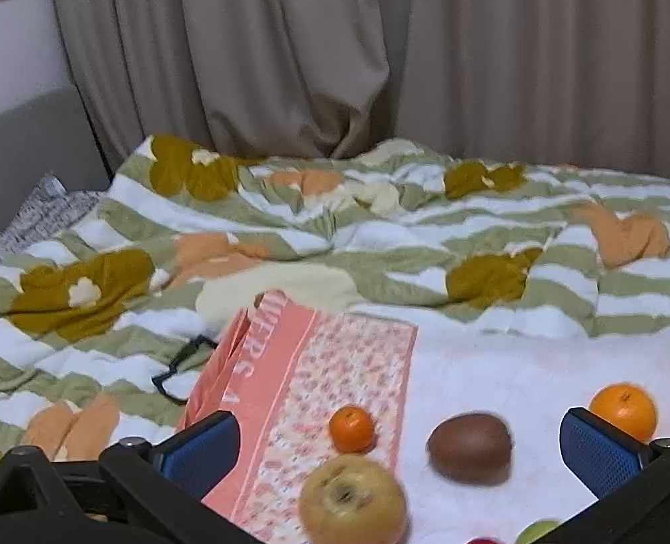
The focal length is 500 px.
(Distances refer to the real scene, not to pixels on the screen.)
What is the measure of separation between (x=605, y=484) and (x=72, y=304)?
100.6 centimetres

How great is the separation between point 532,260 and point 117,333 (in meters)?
0.79

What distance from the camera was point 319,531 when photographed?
0.927 feet

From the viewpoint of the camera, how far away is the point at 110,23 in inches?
54.02

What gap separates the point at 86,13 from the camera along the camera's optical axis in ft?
4.43

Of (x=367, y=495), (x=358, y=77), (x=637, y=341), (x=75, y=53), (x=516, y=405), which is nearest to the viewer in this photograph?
(x=367, y=495)

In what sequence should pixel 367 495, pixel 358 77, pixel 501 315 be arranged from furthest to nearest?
pixel 358 77, pixel 501 315, pixel 367 495

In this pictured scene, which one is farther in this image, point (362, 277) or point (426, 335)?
point (362, 277)

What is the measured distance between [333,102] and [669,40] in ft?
3.41

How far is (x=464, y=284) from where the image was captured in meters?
0.85

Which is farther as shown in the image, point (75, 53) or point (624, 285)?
point (75, 53)

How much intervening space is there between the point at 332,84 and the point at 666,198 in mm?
955

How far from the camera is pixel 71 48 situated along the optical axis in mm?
1405

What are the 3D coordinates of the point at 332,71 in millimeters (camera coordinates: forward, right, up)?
(1316, -18, 560)

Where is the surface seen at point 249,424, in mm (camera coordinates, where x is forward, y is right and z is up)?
(419, -77, -132)

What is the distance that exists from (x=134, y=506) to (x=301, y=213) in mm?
1050

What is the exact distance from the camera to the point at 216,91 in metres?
1.42

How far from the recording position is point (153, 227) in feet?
3.61

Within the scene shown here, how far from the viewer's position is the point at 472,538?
0.30 m

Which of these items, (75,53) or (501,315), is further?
(75,53)

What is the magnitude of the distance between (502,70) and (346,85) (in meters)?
0.46

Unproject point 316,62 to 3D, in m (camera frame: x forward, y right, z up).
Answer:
(1.314, -0.064, 0.588)

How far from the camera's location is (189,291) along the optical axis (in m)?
0.90
